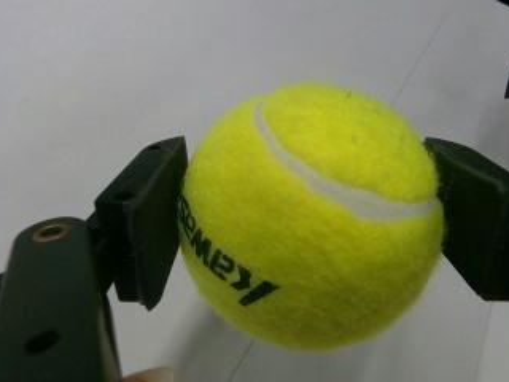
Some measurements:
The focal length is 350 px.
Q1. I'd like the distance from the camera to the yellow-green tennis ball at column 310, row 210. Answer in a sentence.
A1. The depth is 6.8 cm.

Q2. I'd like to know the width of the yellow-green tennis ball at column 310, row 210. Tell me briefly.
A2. 6.3 cm, roughly.

